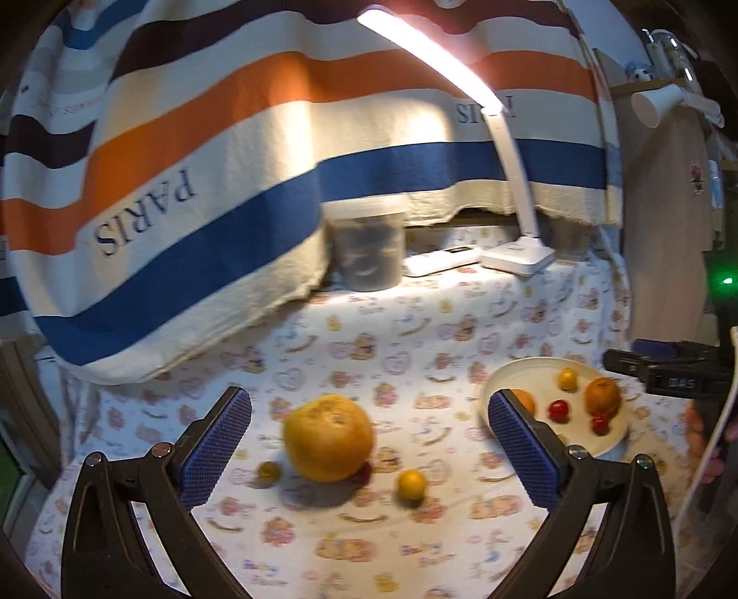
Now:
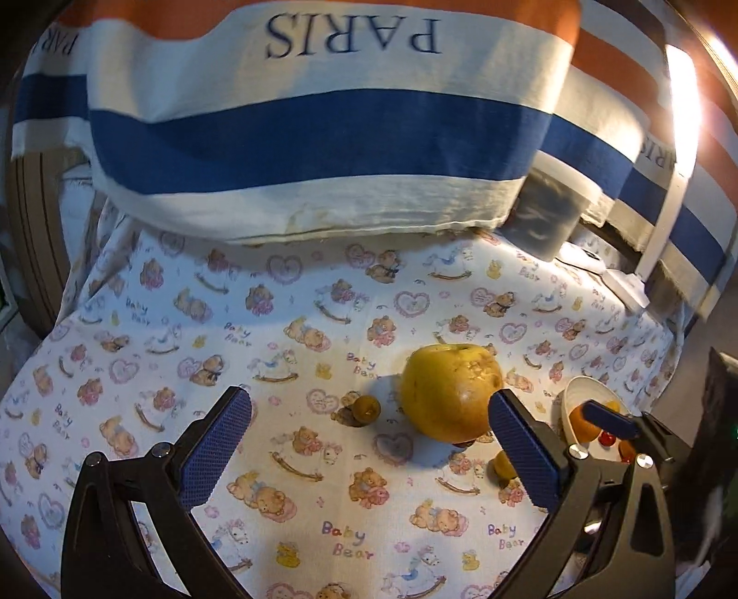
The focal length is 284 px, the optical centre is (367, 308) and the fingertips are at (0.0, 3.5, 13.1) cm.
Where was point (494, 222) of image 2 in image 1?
[302, 289]
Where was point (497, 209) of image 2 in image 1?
[296, 279]
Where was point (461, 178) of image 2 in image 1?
[246, 275]
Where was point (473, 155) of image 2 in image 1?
[248, 253]
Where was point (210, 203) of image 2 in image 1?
[118, 360]
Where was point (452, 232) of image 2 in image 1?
[271, 315]
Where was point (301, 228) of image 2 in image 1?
[171, 359]
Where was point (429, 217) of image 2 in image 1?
[241, 315]
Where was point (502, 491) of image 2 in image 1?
[415, 512]
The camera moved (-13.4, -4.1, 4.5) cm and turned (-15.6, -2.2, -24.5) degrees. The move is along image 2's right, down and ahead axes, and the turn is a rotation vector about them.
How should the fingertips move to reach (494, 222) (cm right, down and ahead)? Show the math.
Same point in image 1: (302, 289)
Lens distortion: too large to triangulate
Depth ≈ 21.5 cm
Right of the camera ≈ 10.7 cm
Down from the camera ≈ -7.3 cm
Offset = (right, down, depth) - fingertips = (10.7, -7.3, 21.5) - (0.0, 3.5, 13.1) = (10.7, -10.8, 8.4) cm
Is that point where the fingertips would close? no
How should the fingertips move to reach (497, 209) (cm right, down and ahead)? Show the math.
Same point in image 1: (296, 279)
Lens distortion: too large to triangulate
Depth ≈ 20.6 cm
Right of the camera ≈ 10.7 cm
Down from the camera ≈ -8.1 cm
Offset = (right, down, depth) - fingertips = (10.7, -8.1, 20.6) - (0.0, 3.5, 13.1) = (10.7, -11.6, 7.5) cm
Is that point where the fingertips would close? no
